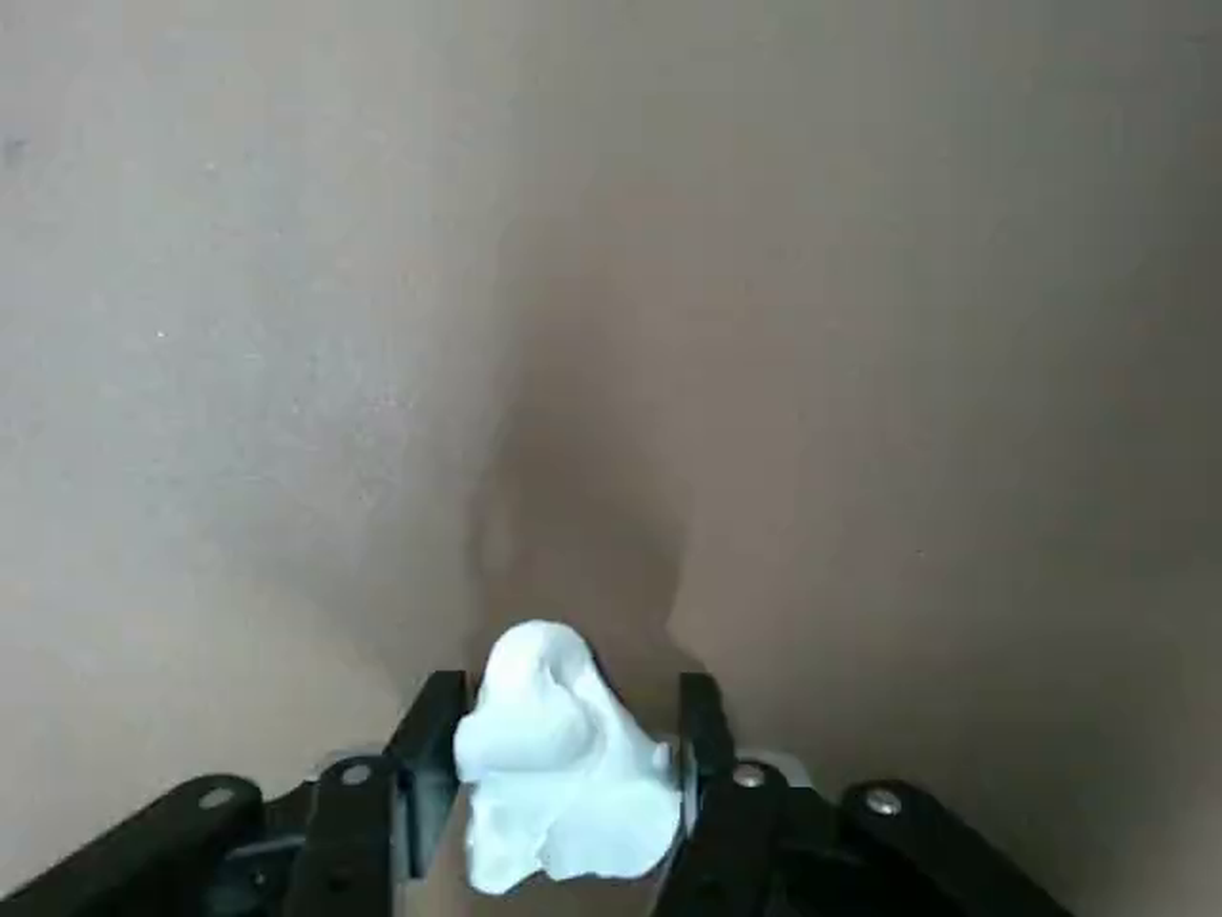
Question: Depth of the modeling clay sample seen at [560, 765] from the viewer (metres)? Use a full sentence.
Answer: The camera is separated from the modeling clay sample seen at [560, 765] by 0.132 metres.

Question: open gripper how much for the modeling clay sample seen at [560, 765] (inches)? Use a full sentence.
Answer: Measured across, the modeling clay sample seen at [560, 765] comes to 1.6 inches.

